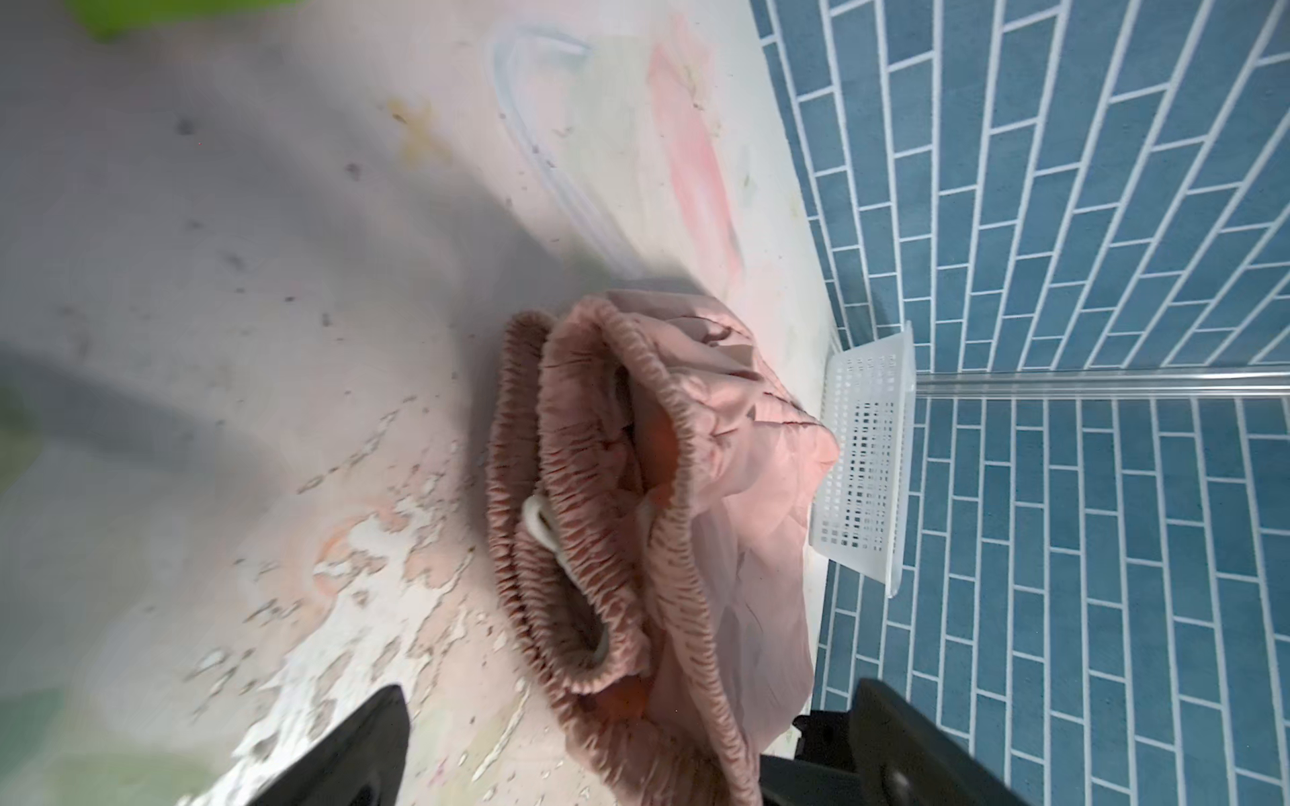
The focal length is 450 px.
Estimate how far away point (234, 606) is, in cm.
11.8
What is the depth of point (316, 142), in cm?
12.8
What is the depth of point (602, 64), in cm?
22.6
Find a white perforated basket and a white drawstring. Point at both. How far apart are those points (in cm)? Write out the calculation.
White perforated basket: at (865, 489), depth ≈ 59.7 cm
White drawstring: at (541, 522), depth ≈ 15.4 cm
Offset in the image plane ≈ 34.5 cm
Depth offset = 59.7 - 15.4 = 44.3 cm
Straight-line distance = √(offset in the image plane² + depth offset²) = √(34.5² + 44.3²) = 56.1 cm
